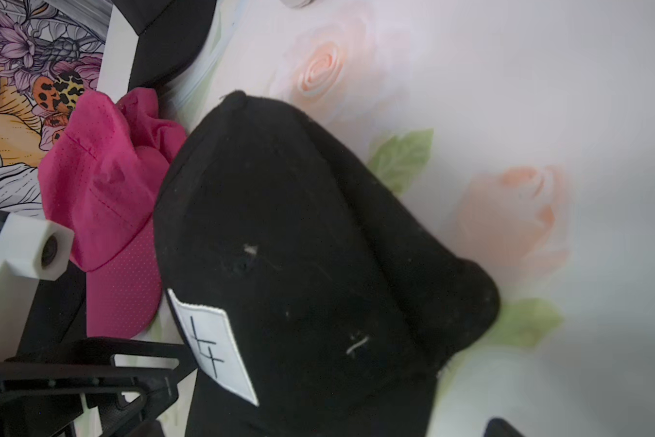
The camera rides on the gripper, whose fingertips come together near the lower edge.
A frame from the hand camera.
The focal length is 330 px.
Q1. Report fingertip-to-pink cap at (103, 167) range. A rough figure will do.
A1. roughly 28 centimeters

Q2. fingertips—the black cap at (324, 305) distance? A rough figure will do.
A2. roughly 4 centimeters

